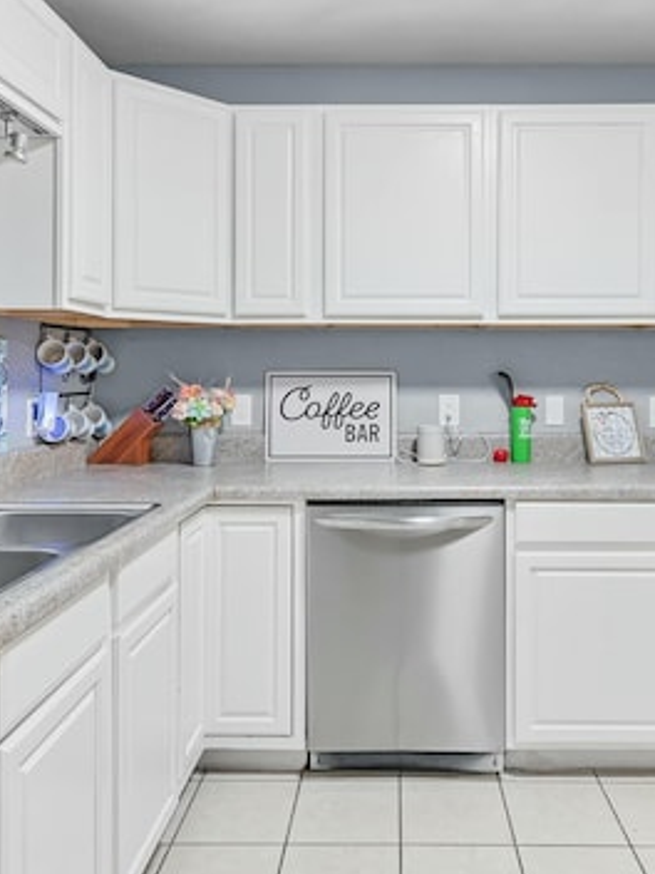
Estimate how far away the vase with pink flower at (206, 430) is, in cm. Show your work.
Endpoints: (201, 384), (201, 467)
Real size ~ 29.5 cm
Size in the image = 467 - 384 = 83 px
Focal length ~ 820 px
Depth = focal length * real size / size in the image = 820 * 29.5 / 83 = 291.4 cm
